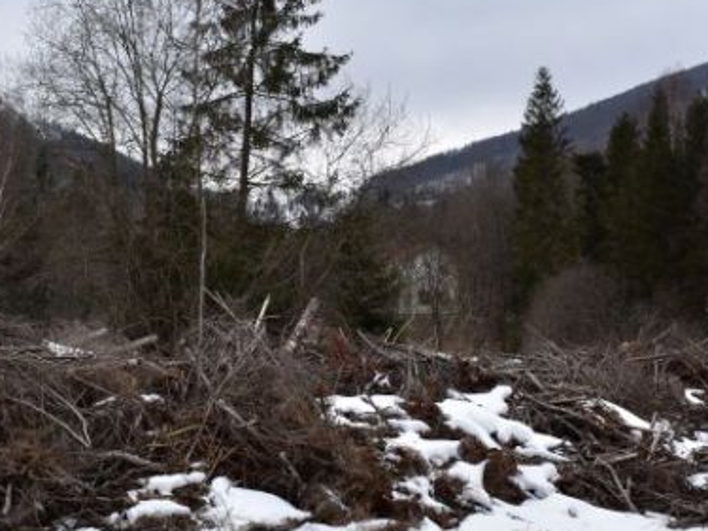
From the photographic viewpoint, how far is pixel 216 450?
7.47m

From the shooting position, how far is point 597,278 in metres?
35.9

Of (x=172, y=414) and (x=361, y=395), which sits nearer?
(x=172, y=414)

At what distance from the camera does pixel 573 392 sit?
32.6 feet

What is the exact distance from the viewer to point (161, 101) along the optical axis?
1894cm

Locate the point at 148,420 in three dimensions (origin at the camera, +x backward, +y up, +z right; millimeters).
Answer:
(-7920, -1297, -1723)

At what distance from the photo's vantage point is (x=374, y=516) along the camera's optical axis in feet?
22.8

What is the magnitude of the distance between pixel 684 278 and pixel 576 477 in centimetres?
3028

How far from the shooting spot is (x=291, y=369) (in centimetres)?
880

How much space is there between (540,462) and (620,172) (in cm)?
3898

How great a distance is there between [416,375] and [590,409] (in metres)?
1.74

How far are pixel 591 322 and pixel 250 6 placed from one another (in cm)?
1719

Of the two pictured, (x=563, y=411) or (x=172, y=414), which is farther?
(x=563, y=411)

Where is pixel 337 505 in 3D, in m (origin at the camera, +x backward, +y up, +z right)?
(-6.96, -1.75, -0.12)

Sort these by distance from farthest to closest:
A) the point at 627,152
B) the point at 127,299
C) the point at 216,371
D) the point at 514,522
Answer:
the point at 627,152 → the point at 127,299 → the point at 216,371 → the point at 514,522

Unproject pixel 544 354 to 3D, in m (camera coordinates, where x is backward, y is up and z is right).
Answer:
(-11.42, -1.05, 2.24)

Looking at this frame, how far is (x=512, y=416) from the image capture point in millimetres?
9437

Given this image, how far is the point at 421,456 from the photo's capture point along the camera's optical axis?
7895 mm

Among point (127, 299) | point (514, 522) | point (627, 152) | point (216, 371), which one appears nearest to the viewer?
point (514, 522)

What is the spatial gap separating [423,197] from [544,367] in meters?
14.8

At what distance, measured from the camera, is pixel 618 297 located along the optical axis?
35.1 meters

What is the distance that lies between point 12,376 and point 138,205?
1162cm

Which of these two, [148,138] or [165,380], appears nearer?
[165,380]
